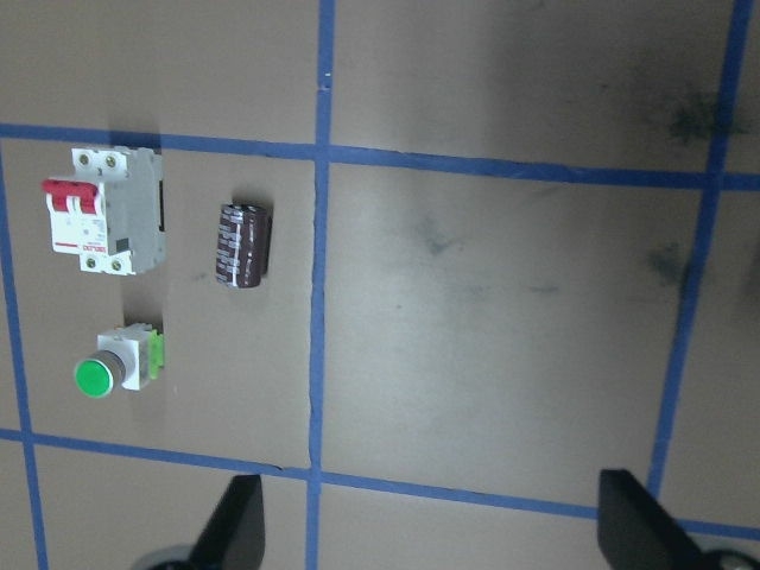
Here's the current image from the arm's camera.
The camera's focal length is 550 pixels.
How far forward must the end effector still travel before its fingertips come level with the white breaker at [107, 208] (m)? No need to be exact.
0.17
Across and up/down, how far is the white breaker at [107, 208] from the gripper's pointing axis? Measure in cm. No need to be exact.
17 left, 9 up
